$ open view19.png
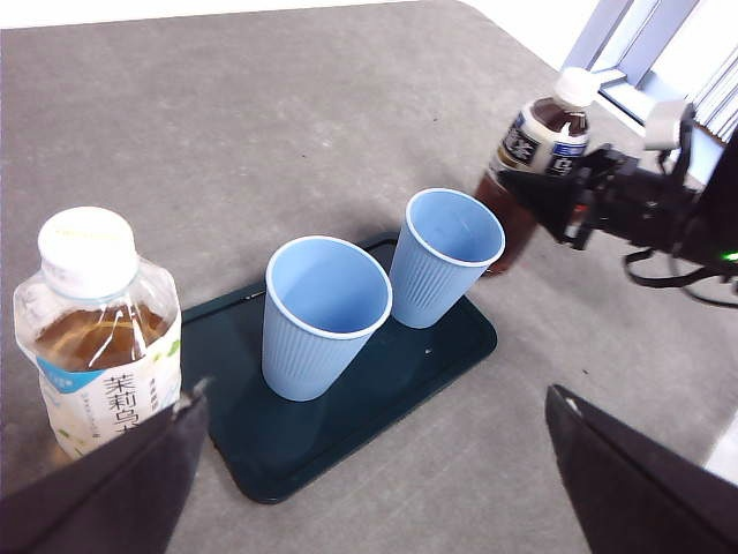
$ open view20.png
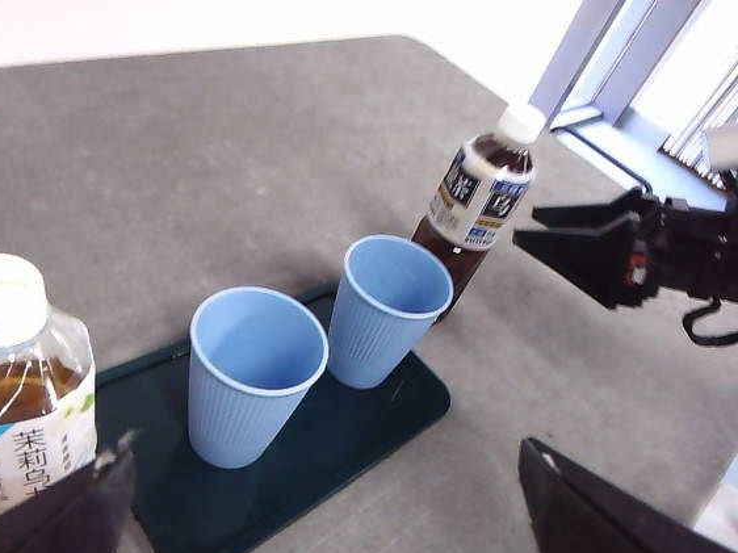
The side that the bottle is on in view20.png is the left.
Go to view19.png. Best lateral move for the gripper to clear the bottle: right.
